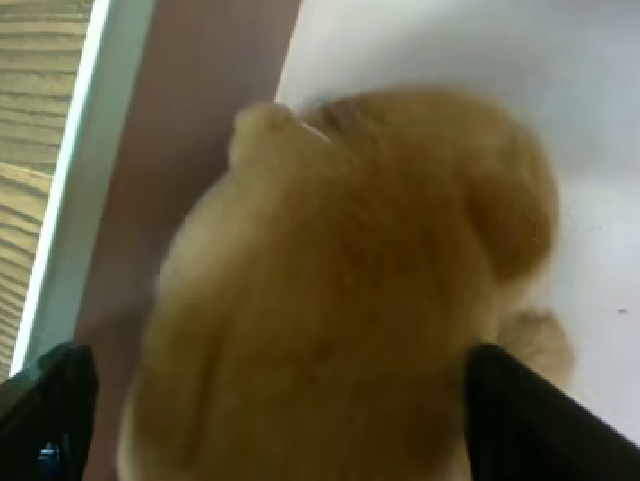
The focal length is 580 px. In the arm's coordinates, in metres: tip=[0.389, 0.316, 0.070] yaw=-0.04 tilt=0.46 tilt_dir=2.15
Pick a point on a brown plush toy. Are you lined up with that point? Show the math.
Brown plush toy: pixel (364, 275)
Spot straight below the gripper: (267, 378)
Error right in the image ≈ 0.015 m
Error up in the image ≈ 0.018 m
Image right, in the arm's axes = (cos(yaw), sin(yaw)) = (cos(-0.04), sin(-0.04)) = (0.999, -0.040)
Image up, in the arm's axes = (-sin(yaw), cos(yaw)) = (0.040, 0.999)
Move = error right · image right + error up · image up = 0.015 · (0.999, -0.040) + 0.018 · (0.040, 0.999) = (0.016, 0.017) m
New position = tip + move = (0.389, 0.316) + (0.016, 0.017) = (0.405, 0.333) m
Distance to move = √(0.016² + 0.017²) = 0.023 m
Lined up (within 0.02 m)? 0.023 ≥ 0.02, so no
